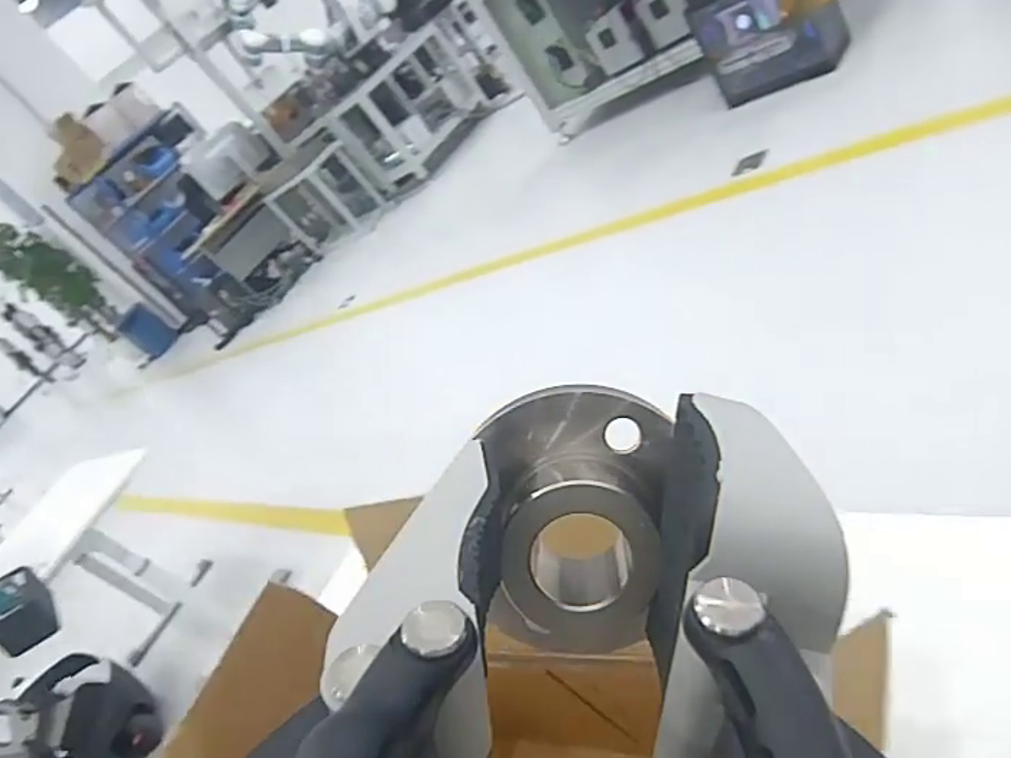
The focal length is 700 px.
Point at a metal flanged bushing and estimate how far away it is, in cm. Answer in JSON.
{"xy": [579, 460], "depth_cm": 12.6}
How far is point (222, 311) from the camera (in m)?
4.862
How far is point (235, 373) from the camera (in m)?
4.290
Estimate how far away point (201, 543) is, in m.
2.879
